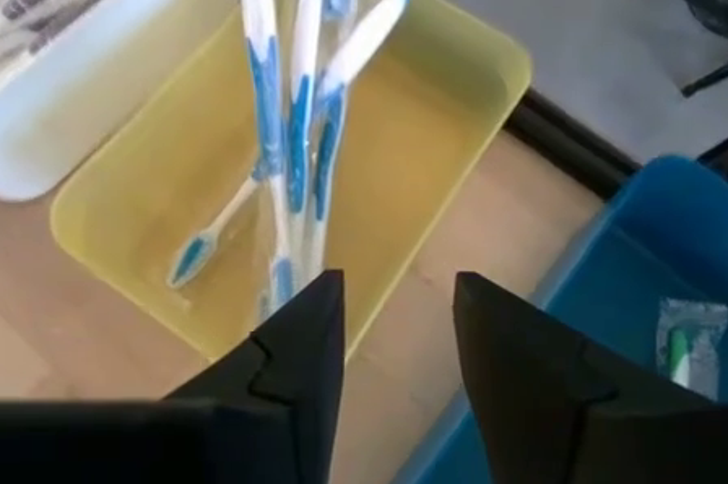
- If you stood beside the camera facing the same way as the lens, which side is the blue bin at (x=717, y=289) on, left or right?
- right
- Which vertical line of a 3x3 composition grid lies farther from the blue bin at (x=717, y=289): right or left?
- left
